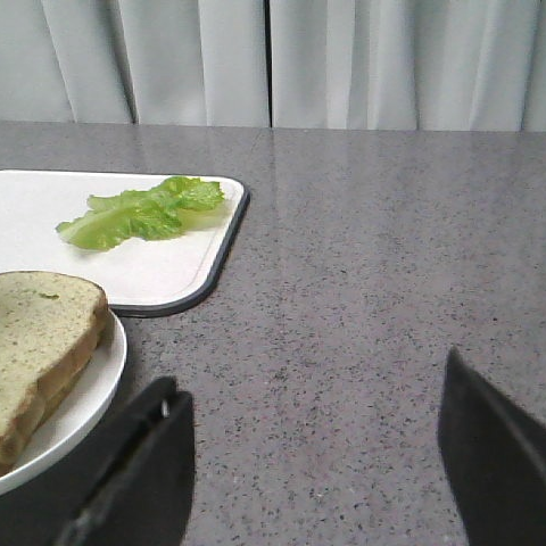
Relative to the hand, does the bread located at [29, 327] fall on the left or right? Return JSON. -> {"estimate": "left"}
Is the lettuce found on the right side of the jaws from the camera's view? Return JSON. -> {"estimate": false}
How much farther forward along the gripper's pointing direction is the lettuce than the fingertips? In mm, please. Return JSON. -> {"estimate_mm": 400}
